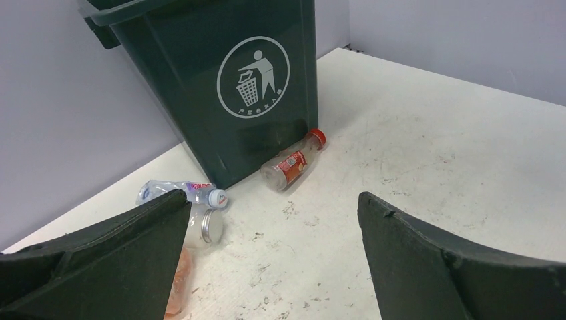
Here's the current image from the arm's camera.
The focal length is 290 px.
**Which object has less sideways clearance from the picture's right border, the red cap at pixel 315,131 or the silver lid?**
the red cap

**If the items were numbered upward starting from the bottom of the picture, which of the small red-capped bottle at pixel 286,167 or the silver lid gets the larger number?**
the small red-capped bottle

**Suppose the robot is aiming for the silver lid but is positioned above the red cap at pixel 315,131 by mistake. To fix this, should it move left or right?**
left

